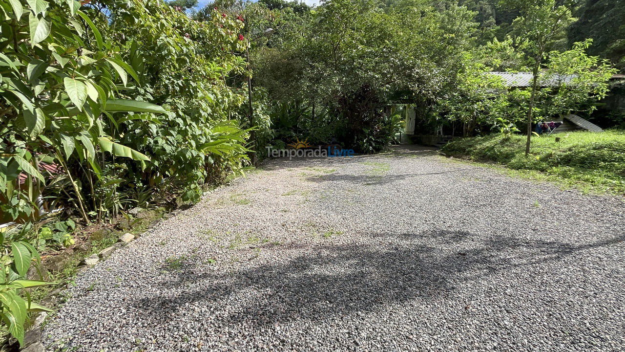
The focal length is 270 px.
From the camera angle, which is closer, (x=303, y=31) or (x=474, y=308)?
(x=474, y=308)

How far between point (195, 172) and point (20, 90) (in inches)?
94.9

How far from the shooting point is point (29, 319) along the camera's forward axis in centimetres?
141

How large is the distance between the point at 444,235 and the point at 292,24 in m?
12.3

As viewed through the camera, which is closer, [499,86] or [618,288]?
[618,288]

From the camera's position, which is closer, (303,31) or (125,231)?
(125,231)

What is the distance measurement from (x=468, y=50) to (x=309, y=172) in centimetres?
1142

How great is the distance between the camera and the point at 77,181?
8.40 ft

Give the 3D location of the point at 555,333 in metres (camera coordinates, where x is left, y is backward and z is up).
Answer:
(-1.35, -1.49, -0.87)

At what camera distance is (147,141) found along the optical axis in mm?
2850

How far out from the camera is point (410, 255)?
2.38m

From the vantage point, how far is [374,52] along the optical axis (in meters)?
8.56

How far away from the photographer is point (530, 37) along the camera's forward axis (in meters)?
6.11

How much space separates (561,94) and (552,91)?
6.97 ft

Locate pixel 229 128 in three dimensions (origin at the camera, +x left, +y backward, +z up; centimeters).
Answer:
(128, -414, 73)

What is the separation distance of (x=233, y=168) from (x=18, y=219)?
8.99ft

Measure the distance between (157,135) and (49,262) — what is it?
1.46 m

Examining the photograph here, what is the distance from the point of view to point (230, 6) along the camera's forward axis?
949cm

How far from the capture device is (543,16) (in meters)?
5.41

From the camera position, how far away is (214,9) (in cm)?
439

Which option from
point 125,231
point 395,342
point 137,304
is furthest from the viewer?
point 125,231

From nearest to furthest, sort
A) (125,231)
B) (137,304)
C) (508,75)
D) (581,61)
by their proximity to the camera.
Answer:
(137,304), (125,231), (581,61), (508,75)

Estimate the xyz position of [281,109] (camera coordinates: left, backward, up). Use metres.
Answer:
(1.01, -8.77, 2.18)
